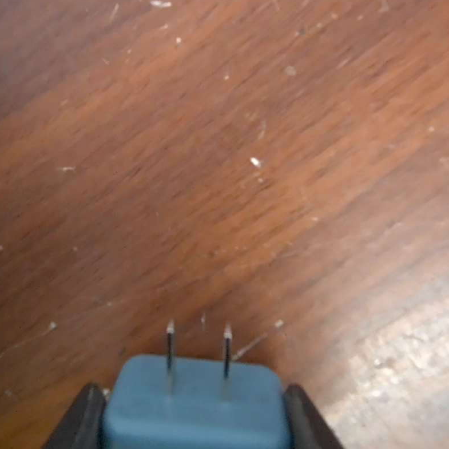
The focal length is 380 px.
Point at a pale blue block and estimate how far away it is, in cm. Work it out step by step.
Pixel: (207, 435)
Edge pixels: (103, 420), (287, 420)
Size in pixels = 287 - 103 = 184 px
True size ≈ 3.6 cm
Distance = focal length · true size / size in pixels = 380 · 3.6 / 184 = 7.4 cm
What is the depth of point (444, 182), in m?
0.089
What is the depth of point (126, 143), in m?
0.098
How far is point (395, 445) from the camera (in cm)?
9.7
